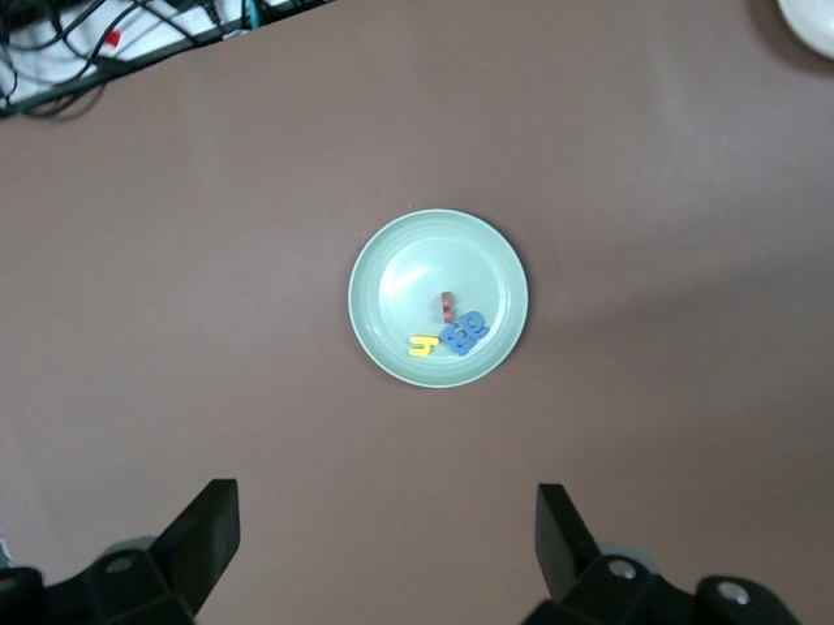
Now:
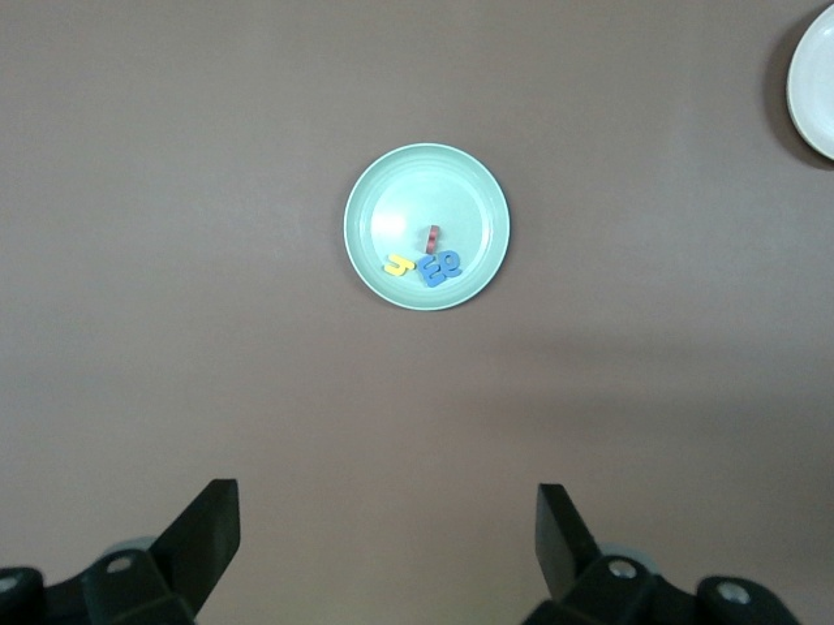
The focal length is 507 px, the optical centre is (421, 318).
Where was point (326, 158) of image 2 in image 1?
[314, 262]
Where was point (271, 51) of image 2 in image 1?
[227, 178]
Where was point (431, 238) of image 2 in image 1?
[446, 308]
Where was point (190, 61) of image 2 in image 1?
[157, 217]
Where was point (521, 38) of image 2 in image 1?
[467, 69]
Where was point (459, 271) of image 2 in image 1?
[486, 329]
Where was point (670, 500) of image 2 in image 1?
[807, 497]
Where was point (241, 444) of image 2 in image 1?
[330, 569]
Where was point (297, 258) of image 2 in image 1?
[320, 370]
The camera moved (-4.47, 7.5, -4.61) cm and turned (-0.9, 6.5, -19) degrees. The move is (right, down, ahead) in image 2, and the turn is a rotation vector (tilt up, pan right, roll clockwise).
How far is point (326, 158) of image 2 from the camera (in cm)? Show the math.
In image 1: (314, 262)
Lens distortion: small
Without the rotation = (314, 262) rotated by (0.9, -6.5, 19) degrees = (279, 210)
Parallax in y = 210 - 158 = 52 px
Pixels from centre = 210 - 318 = -108 px
Depth = (focal length * move down - pixels from centre * move ahead) / parallax = (507 * 7.5 - (-108) * (-4.61)) / 52 = (3802.5 - 497.88) / 52 = 3304.62 / 52 = 63.6 cm
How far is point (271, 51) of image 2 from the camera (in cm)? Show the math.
In image 1: (227, 178)
Lens distortion: small
Without the rotation = (227, 178) rotated by (0.9, -6.5, 19) degrees = (219, 95)
Parallax in x = 219 - 271 = -52 px
Pixels from centre = 219 - 421 = -202 px
Depth = (focal length * move right - pixels from centre * move ahead) / parallax = (507 * (-4.47) - (-202) * (-4.61)) / (-52) = (-2266.29 - 931.22) / (-52) = -3197.51 / (-52) = 61.5 cm
